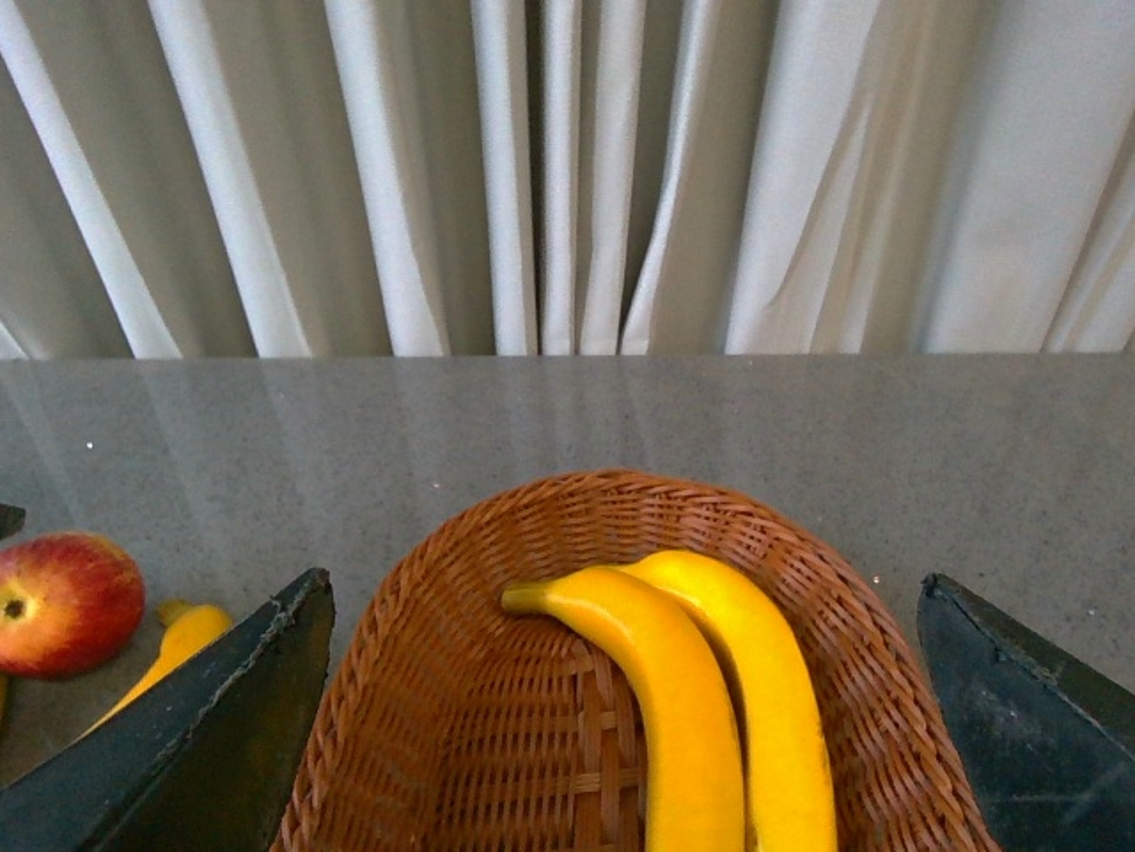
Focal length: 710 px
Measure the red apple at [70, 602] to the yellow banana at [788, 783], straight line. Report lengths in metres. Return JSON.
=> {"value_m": 0.347}
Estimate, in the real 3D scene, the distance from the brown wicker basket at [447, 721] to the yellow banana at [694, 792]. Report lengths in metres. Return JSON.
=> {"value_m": 0.126}
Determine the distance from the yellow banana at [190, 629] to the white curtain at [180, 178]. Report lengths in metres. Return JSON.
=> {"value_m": 0.444}
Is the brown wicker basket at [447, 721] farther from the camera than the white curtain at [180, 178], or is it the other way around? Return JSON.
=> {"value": "white curtain"}
